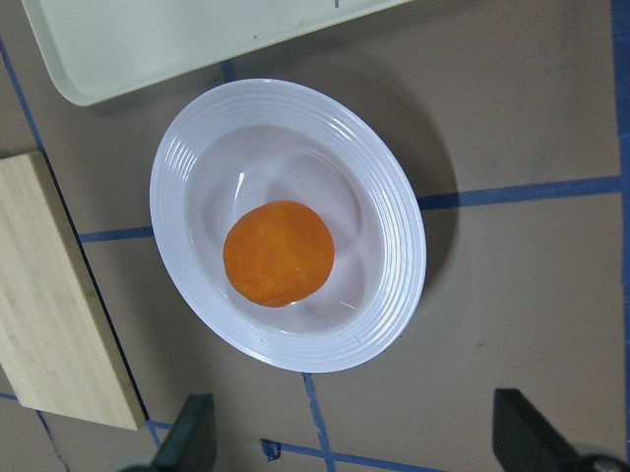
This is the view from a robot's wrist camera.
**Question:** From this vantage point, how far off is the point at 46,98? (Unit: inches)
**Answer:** 16.7

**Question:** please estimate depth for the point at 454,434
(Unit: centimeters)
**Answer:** 36.3

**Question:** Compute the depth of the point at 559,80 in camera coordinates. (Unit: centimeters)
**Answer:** 24.9

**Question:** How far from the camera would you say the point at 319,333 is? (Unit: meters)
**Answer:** 0.354

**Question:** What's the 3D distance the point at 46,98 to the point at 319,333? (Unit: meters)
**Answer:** 0.331

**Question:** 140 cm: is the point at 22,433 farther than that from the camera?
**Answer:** nope

